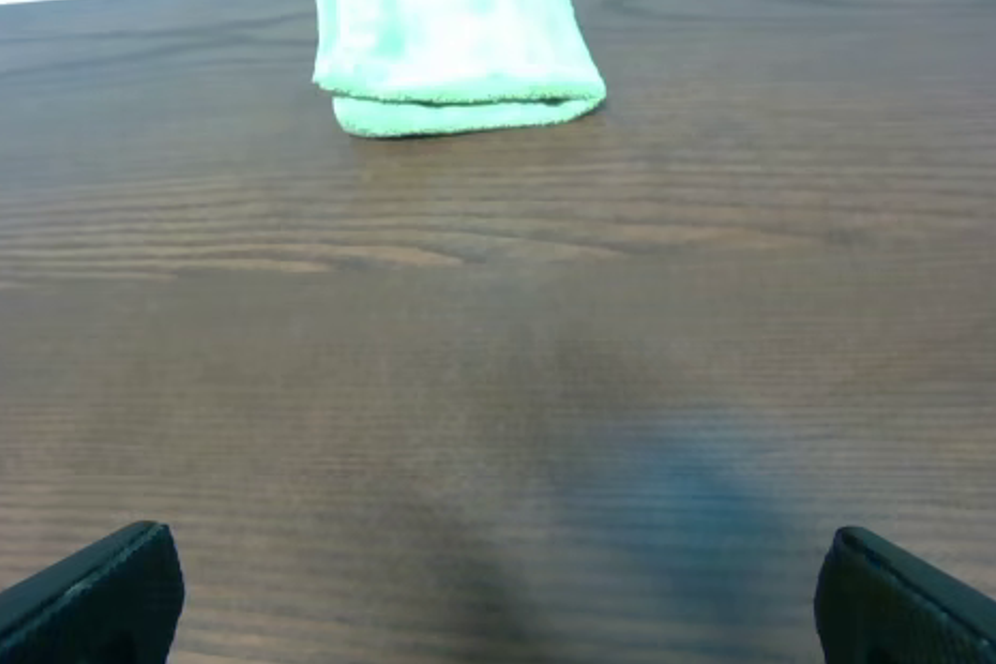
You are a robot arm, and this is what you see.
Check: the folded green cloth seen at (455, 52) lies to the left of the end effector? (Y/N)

Y.

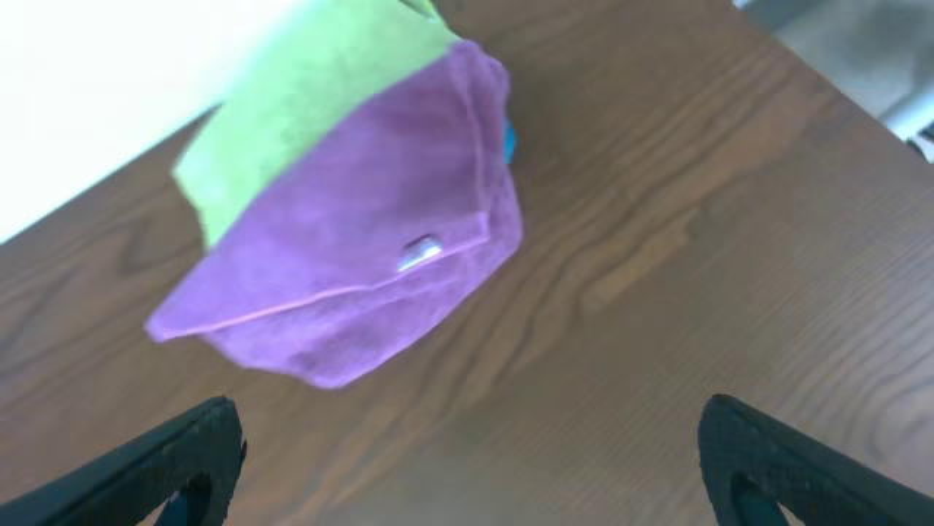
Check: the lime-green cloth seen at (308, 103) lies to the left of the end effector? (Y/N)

Y.

